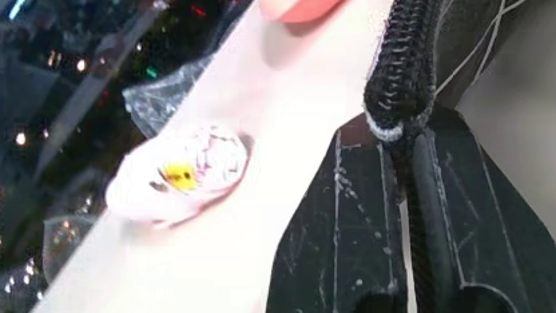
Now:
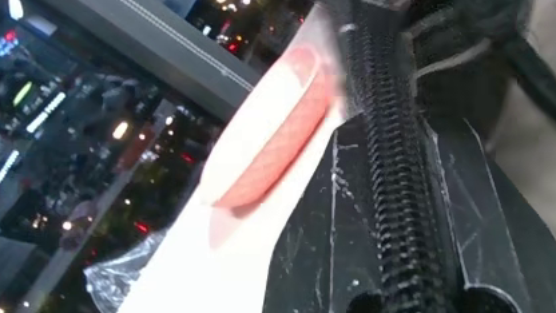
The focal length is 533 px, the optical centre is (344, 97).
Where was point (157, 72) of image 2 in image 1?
out of view
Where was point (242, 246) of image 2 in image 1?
[303, 60]
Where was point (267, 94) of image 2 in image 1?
out of view
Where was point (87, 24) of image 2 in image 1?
out of view
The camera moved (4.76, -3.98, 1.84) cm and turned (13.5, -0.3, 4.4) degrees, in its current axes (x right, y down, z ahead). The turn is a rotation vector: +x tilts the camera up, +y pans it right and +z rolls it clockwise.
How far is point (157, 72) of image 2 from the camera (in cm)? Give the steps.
Same point in image 1: out of view, so can't triangulate
Depth by eye: about 82.9 cm
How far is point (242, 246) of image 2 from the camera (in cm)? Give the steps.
Same point in image 1: (303, 60)
Lens distortion: small
Corrected for the turn = (303, 60) rotated by (-13.5, 0.3, -4.4) degrees = (307, 190)
Parallax in x = 307 - 242 = 65 px
Pixels from centre = 307 - 344 = -37 px
Depth = (focal length * move right - pixels from centre * move ahead) / parallax = (533 * 4.76 - (-37) * 1.84) / 65 = (2537.08 - (-68.08)) / 65 = 2605.16 / 65 = 40.1 cm
